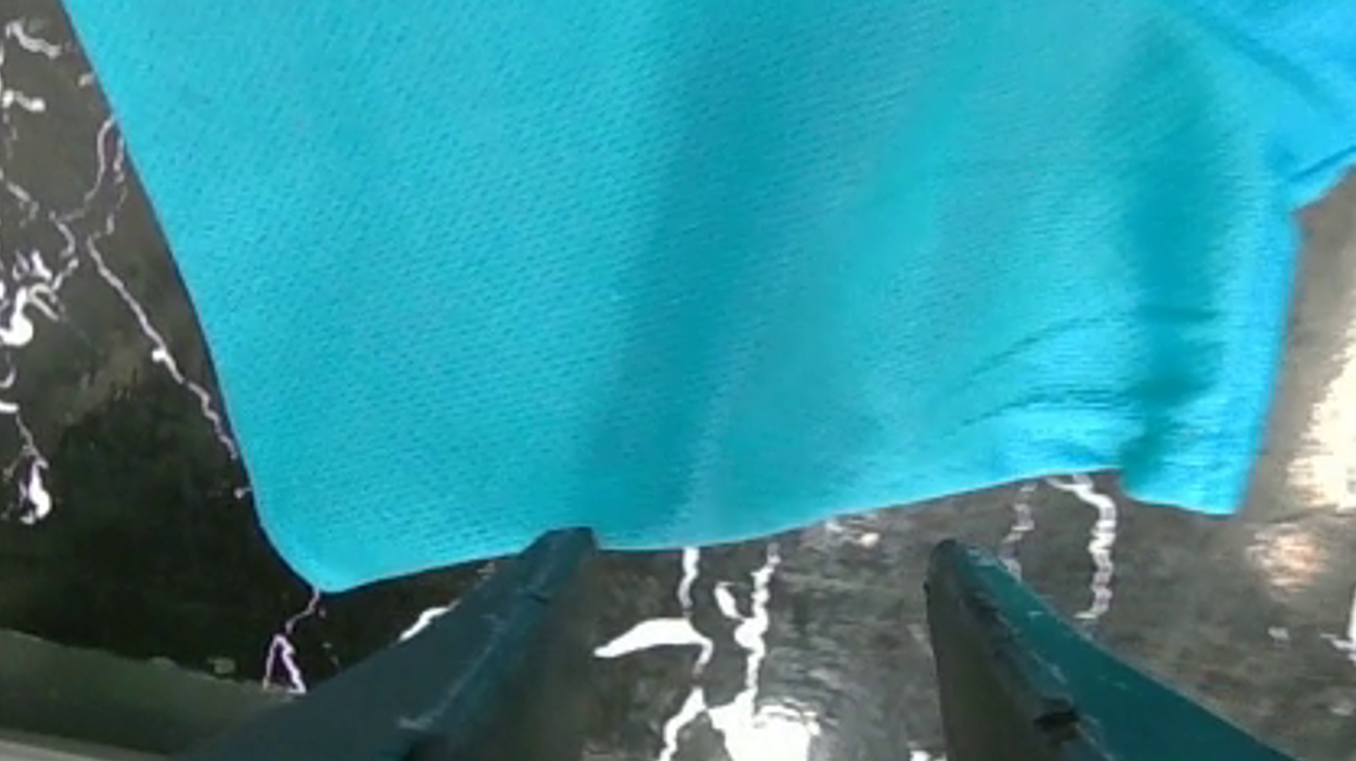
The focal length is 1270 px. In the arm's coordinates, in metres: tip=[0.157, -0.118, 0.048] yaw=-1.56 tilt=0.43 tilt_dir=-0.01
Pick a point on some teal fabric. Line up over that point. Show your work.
Teal fabric: pixel (720, 79)
Where the gripper would land: (763, 454)
Error right in the picture: about -0.006 m
Error up in the picture: about 0.052 m
Picture right, in the arm's axes = (cos(yaw), sin(yaw)) = (cos(-1.56), sin(-1.56)) = (0.011, -1.000)
Picture up, in the arm's axes = (-sin(yaw), cos(yaw)) = (1.000, 0.011)
Move = error right * picture right + error up * picture up = -0.006 * (0.011, -1.000) + 0.052 * (1.000, 0.011) = (0.052, 0.007) m
Target = tip + move = (0.157, -0.118) + (0.052, 0.007) = (0.209, -0.111) m
Length of the move = sqrt(0.052^2 + 0.007^2) = 0.052 m
Already lined up (within 0.02 m)? 0.052 >= 0.02, so no
